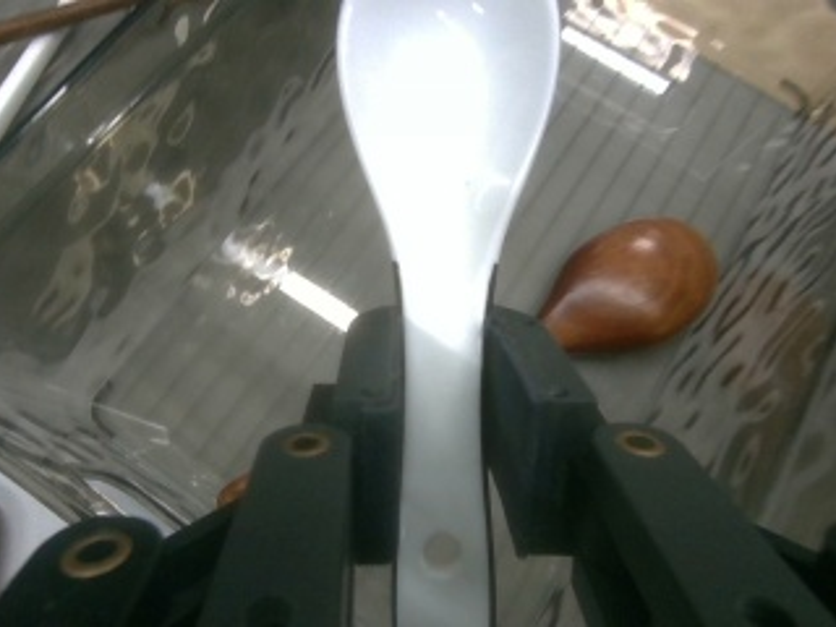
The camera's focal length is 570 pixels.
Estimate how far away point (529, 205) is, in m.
0.205
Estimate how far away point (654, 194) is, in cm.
20.8
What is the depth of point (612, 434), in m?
0.070
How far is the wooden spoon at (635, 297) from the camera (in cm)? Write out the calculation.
Real span ≈ 3.8 cm
Edge pixels: (596, 239), (663, 338)
Span in pixels = sqrt((663 - 596)^2 + (338 - 239)^2) = 120 px
Depth = focal length * real span / span in pixels = 570 * 3.8 / 120 = 18.1 cm
